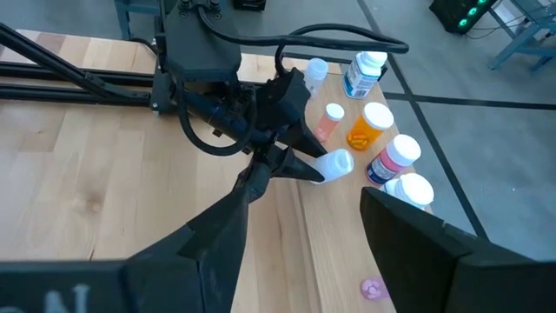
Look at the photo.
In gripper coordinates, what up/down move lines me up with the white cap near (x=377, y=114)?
2.9 cm down

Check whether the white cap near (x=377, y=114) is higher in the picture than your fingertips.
Yes

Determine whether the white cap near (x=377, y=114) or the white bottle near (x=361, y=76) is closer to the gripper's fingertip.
The white cap

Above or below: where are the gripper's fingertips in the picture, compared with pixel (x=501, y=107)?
Below

